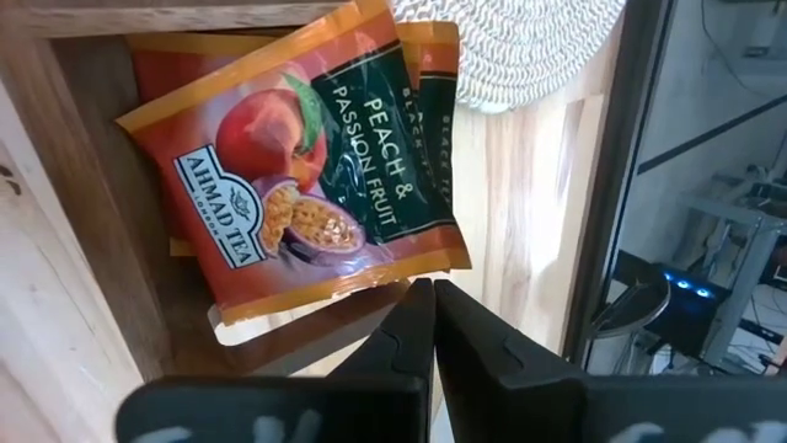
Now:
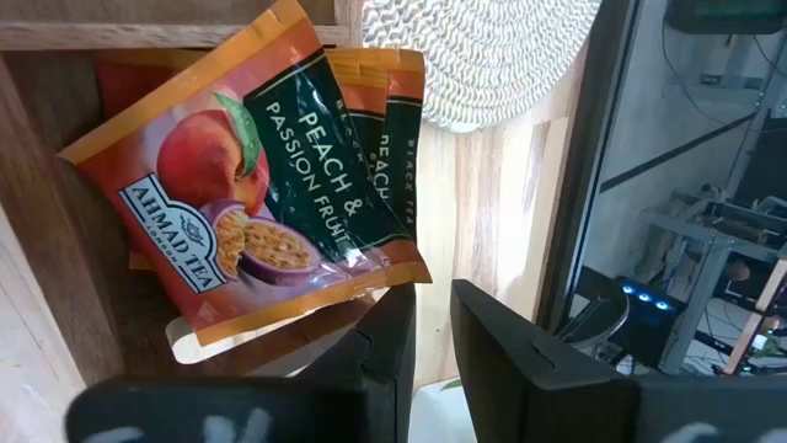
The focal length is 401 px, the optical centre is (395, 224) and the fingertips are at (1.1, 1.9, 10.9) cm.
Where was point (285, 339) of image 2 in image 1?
[323, 320]
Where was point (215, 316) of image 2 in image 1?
[249, 294]
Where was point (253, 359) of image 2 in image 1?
[292, 341]
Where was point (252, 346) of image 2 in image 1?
[290, 327]
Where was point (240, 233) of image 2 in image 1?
[289, 209]
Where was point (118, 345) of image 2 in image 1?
[164, 328]
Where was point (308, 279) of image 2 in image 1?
[348, 260]
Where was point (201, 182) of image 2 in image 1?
[258, 157]
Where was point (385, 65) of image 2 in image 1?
[418, 40]
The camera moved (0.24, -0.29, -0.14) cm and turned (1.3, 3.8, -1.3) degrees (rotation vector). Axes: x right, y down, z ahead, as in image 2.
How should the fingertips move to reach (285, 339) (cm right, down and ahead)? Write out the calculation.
In image 1: (323, 320)
Lens distortion: small
Without the rotation = (323, 320) rotated by (-1.3, -3.8, 1.3) degrees = (292, 329)
Disparity in y = 329 - 339 = -10 px
Pixels from centre = 329 - 224 = 105 px
Depth = (focal length * move down - pixels from centre * move ahead) / disparity = (401 * (-0.29) - 105 * (-0.14)) / (-10) = (-116.29 - (-14.7)) / (-10) = -101.59 / (-10) = 10.2 cm
Right of the camera = (x - centre x) * depth / focal length = (285 - 395) * 10.2 / 401 = -2.8 cm
Down from the camera = (y - centre y) * depth / focal length = (339 - 224) * 10.2 / 401 = 2.9 cm
Offset = (right, down, depth) - fingertips = (-2.8, 2.9, 10.2) - (1.1, 1.9, 10.9) = (-3.9, 1.0, -0.7) cm
Would the fingertips close on that exact spot? maybe
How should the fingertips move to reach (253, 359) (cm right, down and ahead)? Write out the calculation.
In image 1: (292, 341)
Lens distortion: small
Without the rotation = (292, 341) rotated by (-1.3, -3.8, 1.3) degrees = (259, 351)
Disparity in y = 351 - 359 = -8 px, too small to triangulate
Depth by eye ≈ 10.4 cm
Right of the camera = (x - centre x) * depth / focal length = (253 - 395) * 10.4 / 401 = -3.7 cm
Down from the camera = (y - centre y) * depth / focal length = (359 - 224) * 10.4 / 401 = 3.5 cm
Offset = (right, down, depth) - fingertips = (-3.7, 3.5, 10.4) - (1.1, 1.9, 10.9) = (-4.8, 1.6, -0.5) cm
Would the fingertips close on that exact spot? maybe
